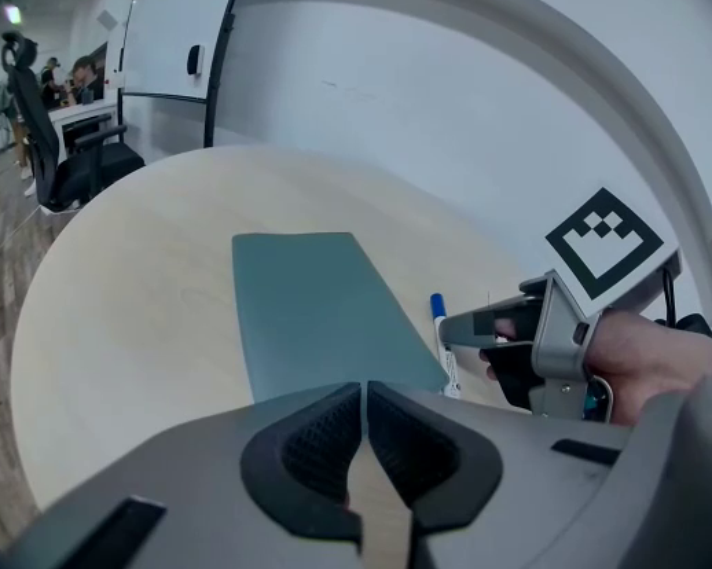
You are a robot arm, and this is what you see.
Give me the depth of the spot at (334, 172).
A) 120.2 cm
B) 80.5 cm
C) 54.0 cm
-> C) 54.0 cm
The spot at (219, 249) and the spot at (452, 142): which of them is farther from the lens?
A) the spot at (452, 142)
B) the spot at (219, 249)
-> A) the spot at (452, 142)
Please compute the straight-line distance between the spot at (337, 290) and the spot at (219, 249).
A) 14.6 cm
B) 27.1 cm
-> A) 14.6 cm
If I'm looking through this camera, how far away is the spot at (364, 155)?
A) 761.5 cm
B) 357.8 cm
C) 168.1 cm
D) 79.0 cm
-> D) 79.0 cm
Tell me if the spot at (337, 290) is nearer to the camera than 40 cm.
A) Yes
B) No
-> A) Yes
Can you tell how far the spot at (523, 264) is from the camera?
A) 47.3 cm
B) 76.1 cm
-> B) 76.1 cm
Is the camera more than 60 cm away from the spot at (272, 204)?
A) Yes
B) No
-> B) No
